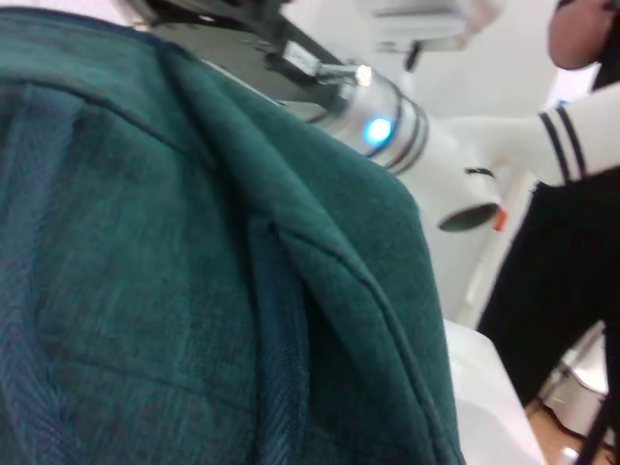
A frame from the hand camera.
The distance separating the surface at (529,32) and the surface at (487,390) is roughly 1.19 meters.
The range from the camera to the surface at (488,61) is 1.49 meters.
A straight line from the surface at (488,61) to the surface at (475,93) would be 0.08 meters long.
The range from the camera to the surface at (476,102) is 1.53 meters.
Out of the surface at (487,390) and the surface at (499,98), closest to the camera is the surface at (487,390).
